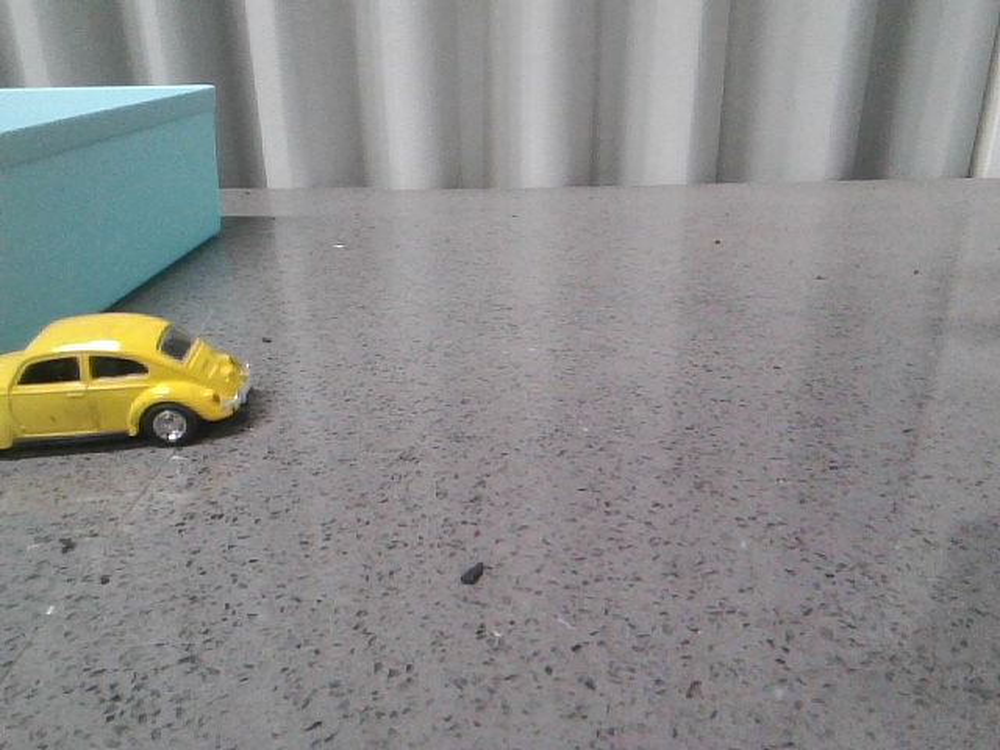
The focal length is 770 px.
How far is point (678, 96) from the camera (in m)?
0.690
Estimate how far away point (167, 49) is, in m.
0.687
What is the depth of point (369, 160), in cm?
79.9
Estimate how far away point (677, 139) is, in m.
0.703
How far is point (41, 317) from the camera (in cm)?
35.0
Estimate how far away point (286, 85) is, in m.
0.697
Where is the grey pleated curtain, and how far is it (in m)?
(310, 92), 0.718 m
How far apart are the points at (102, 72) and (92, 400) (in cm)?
60.6
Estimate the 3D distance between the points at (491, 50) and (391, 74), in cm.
12.1
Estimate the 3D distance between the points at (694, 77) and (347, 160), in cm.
34.5
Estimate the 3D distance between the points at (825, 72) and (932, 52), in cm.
10.1
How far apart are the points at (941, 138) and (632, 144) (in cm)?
27.8
